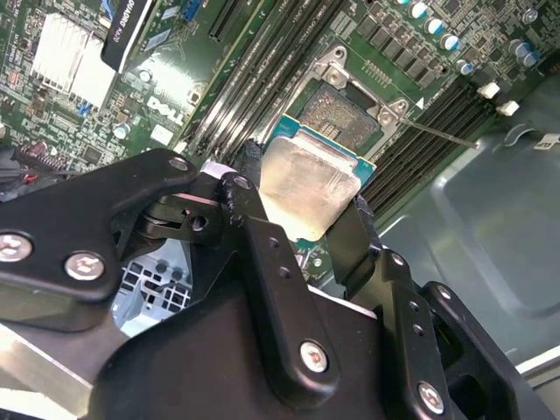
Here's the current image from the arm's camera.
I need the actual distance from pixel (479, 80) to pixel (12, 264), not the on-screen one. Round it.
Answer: About 24 centimeters.
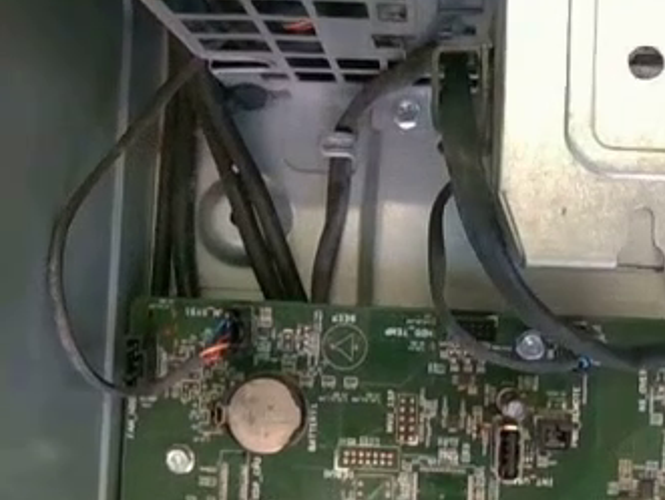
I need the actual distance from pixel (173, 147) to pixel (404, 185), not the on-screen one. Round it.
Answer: About 7 centimeters.
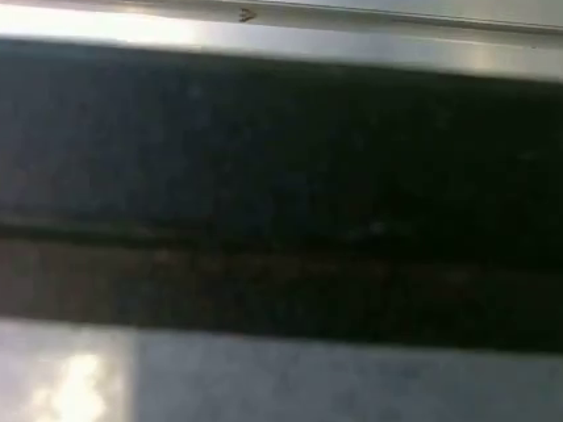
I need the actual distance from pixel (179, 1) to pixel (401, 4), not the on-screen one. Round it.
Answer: About 9 centimeters.
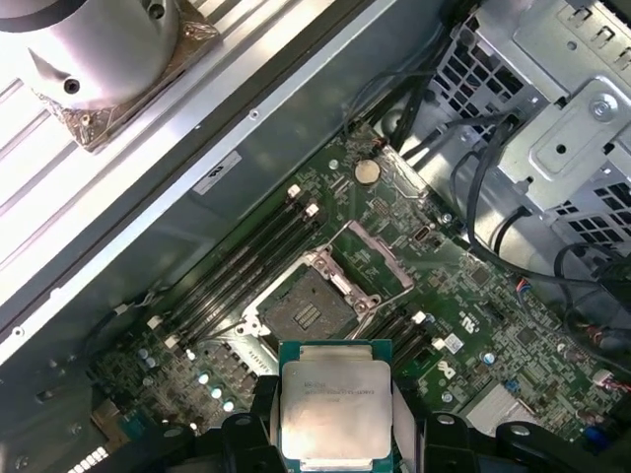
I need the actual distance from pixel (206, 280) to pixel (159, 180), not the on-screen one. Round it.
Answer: About 16 centimeters.
